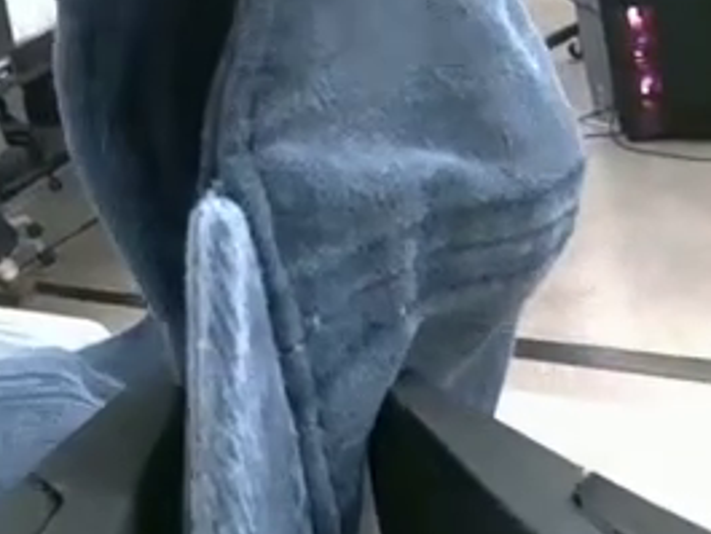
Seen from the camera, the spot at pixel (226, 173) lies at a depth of 3.3 in.
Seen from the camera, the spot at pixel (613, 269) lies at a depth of 85.9 in.
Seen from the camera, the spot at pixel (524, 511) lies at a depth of 2.8 in.
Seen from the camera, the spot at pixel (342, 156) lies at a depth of 3.7 in.
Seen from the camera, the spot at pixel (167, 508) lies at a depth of 3.3 in.
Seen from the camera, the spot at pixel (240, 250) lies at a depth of 3.2 in.
